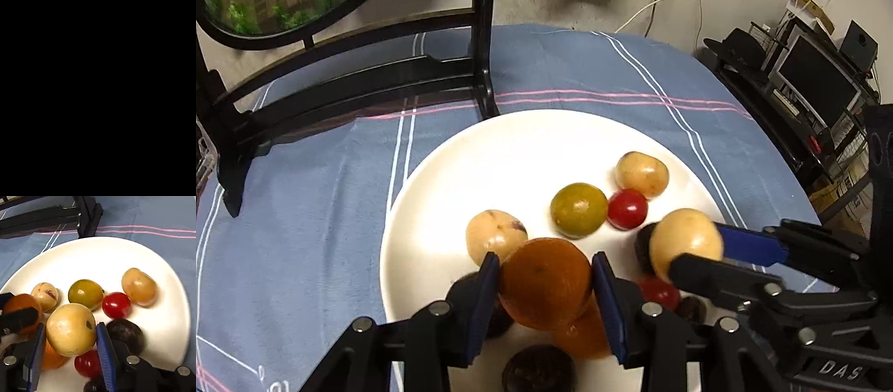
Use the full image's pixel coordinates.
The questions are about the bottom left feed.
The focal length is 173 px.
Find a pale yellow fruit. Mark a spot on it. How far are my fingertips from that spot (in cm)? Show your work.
Where the fingertips would meet: at (73, 331), depth ~ 12.9 cm
Pale yellow fruit: at (70, 329), depth ~ 10.9 cm
Ahead = object depth - fingertip depth = 10.9 - 12.9 = -2.0 cm
Right of the fingertips ~ -0.2 cm
Down from the fingertips ~ -0.7 cm
Distance = sqrt(ahead**2 + right**2 + down**2) = sqrt((-2.0)**2 + (-0.2)**2 + (-0.7)**2) = 2.1 cm
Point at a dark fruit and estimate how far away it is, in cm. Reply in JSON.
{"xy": [126, 333], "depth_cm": 15.5}
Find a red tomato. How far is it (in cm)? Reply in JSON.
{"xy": [88, 363], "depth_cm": 14.8}
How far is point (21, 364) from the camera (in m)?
0.07
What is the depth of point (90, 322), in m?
0.12
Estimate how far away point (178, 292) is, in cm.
15.8
